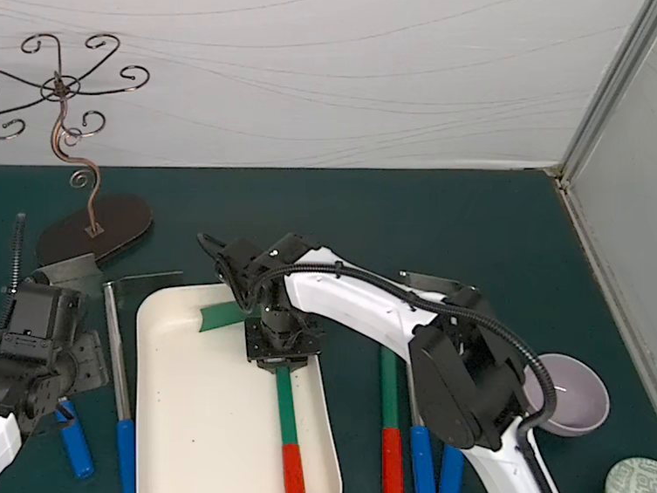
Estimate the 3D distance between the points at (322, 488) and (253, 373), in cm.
19.1
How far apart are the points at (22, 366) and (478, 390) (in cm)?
42.0
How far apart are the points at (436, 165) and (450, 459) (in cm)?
58.9
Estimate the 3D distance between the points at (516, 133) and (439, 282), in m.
0.357
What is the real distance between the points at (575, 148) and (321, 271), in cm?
78.3
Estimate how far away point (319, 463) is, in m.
0.875
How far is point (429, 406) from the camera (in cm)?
59.6
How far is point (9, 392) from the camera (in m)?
0.551
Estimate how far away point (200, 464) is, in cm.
88.1
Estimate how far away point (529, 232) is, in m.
1.278
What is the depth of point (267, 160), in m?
1.251
